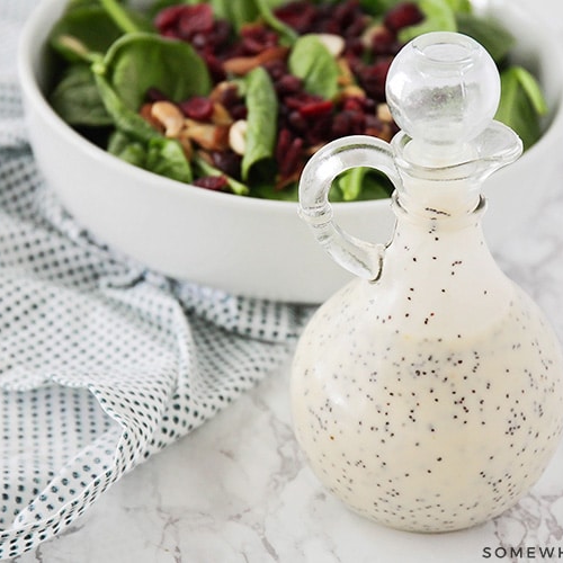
**Question:** open gripper how much for the glass handle in millimetres?
**Answer:** My estimate is 33 millimetres.

**Question:** If I drew a straight line from the glass cruet bottle @ (426, 316) to the glass handle @ (321, 205), how long would it be in millimetres?
**Answer:** Close to 51 millimetres.

**Question:** is the glass cruet bottle thinner than 100 millimetres across
Answer yes or no.
**Answer:** Yes

**Question:** Which is at less depth: the green spinach leaf @ (259, 118) or the glass cruet bottle?
**Answer:** The glass cruet bottle is the nearer one.

**Question:** How wide is the round glass stopper, so I know how far to open the claw in millimetres?
**Answer:** The round glass stopper: about 36 millimetres.

**Question:** Distance between the round glass stopper @ (443, 89) and the green spinach leaf @ (259, 118) please
(Unit: millimetres)
**Answer:** Just about 211 millimetres.

**Question:** What is the longest measurement of the glass cruet bottle in millimetres?
**Answer:** It's 165 millimetres long.

